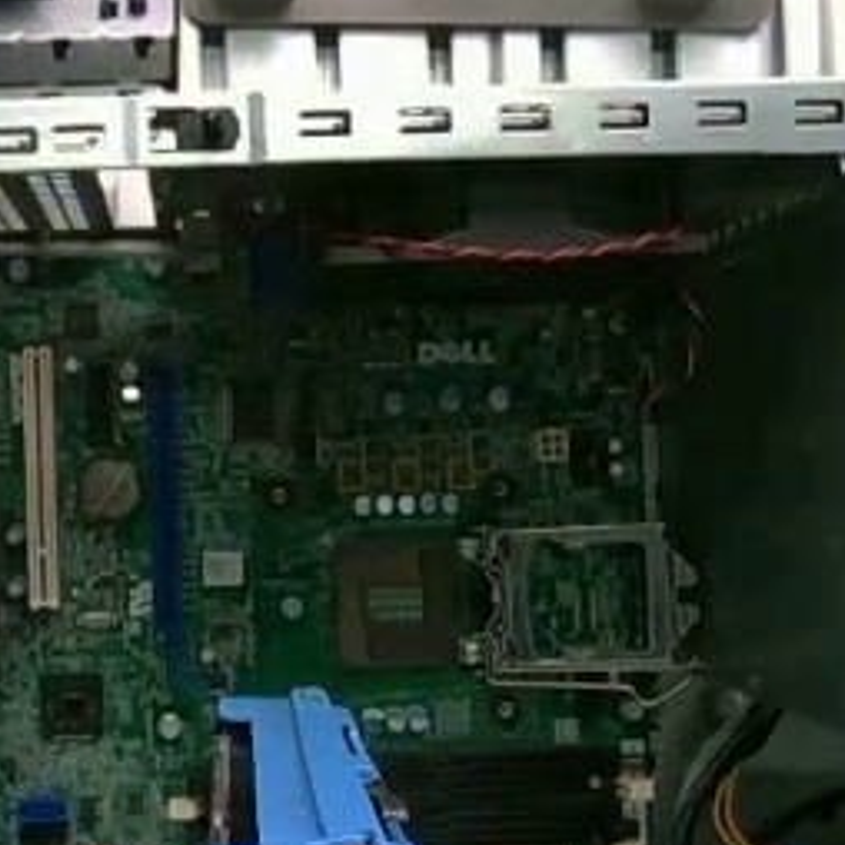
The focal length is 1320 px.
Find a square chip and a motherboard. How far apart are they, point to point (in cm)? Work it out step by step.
Square chip: at (394, 587), depth ≈ 44.4 cm
Motherboard: at (204, 487), depth ≈ 44.3 cm
Difference across the image ≈ 7.2 cm
Depth difference = 44.4 - 44.3 = 0.1 cm
Total distance = sqrt(difference across the image^2 + depth difference^2) = sqrt(7.2^2 + 0.1^2) = 7.2 cm
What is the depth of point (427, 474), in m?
0.45
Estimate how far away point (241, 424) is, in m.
0.44
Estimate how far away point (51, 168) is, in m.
0.29
